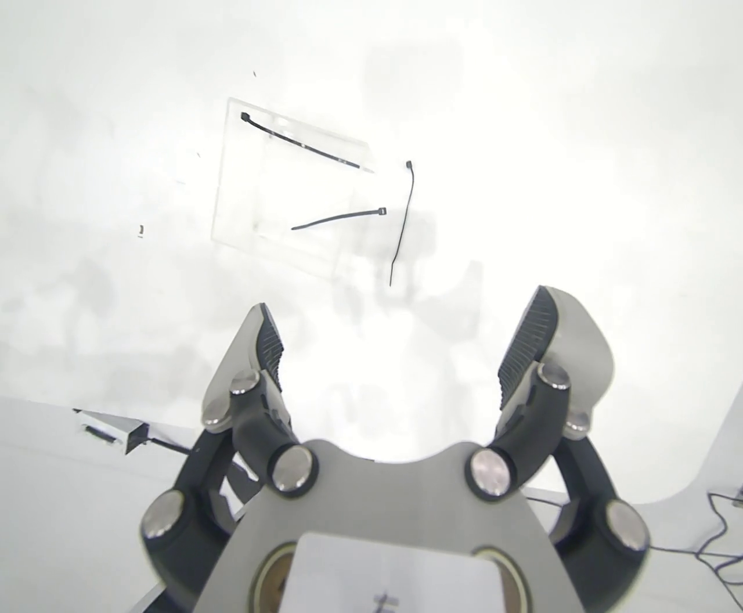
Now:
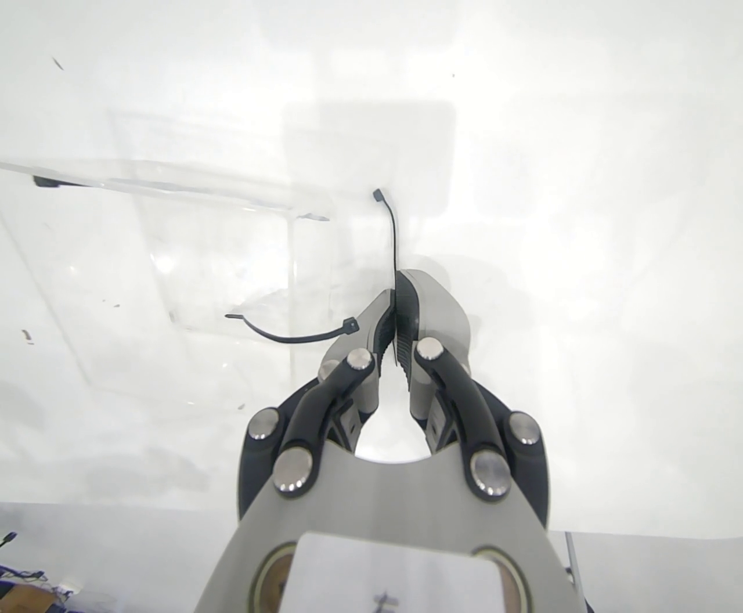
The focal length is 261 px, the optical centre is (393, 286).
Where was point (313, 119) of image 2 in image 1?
[380, 118]
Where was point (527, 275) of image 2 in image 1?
[488, 226]
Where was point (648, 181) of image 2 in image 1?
[552, 177]
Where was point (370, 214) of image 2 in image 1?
[399, 173]
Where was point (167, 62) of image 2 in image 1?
[314, 80]
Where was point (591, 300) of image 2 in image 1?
[526, 249]
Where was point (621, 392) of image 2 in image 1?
hidden
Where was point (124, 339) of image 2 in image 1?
[212, 240]
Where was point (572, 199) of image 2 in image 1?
[513, 181]
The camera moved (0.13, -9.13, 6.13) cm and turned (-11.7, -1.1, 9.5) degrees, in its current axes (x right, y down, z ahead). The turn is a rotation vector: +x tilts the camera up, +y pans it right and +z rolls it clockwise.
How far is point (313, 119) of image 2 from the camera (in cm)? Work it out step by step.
Match in image 1: (380, 118)
Lens distortion: small
With the camera's turn undone = (380, 118) rotated by (11.7, 1.1, -9.5) degrees = (346, 36)
Shift in y = 36 − 119 = -83 px
Pixels from centre = 36 − 286 = -250 px
Depth = (focal length × move down − pixels from centre × move ahead) / shift = (261 × (-9.13) − (-250) × 6.13) / (-83) = (-2382.93 − (-1532.5)) / (-83) = -850.43 / (-83) = 10.2 cm
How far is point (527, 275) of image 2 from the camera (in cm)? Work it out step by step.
Match in image 1: (488, 226)
Lens distortion: small
With the camera's turn undone = (488, 226) rotated by (11.7, 1.1, -9.5) degrees = (485, 149)
Shift in y = 149 − 275 = -126 px
Pixels from centre = 149 − 286 = -137 px
Depth = (focal length × move down − pixels from centre × move ahead) / shift = (261 × (-9.13) − (-137) × 6.13) / (-126) = (-2382.93 − (-839.81)) / (-126) = -1543.12 / (-126) = 12.2 cm
